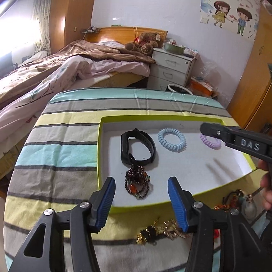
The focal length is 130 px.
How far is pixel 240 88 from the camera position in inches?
39.54

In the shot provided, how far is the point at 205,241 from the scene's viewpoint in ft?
0.128

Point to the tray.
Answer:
(100, 158)

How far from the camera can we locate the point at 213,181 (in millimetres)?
176

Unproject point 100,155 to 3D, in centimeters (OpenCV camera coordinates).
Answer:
(-4.9, 2.6, 16.8)

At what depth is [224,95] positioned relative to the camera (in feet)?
4.310

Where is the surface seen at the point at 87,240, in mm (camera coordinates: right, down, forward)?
(-25, 50, 45)

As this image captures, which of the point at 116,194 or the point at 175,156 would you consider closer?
the point at 116,194

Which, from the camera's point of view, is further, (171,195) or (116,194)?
(116,194)

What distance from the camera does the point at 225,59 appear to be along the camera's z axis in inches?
41.36

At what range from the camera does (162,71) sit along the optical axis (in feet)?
3.804

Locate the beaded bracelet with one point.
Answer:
(136, 184)

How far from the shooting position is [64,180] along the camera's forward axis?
0.152 m

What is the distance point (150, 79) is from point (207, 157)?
1237mm

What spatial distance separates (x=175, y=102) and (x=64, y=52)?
1.987 meters

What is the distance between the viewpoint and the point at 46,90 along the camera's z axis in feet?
1.448

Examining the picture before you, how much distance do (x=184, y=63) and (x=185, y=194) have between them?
1.236 m

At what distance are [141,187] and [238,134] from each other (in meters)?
0.128

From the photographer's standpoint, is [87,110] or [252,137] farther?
[87,110]
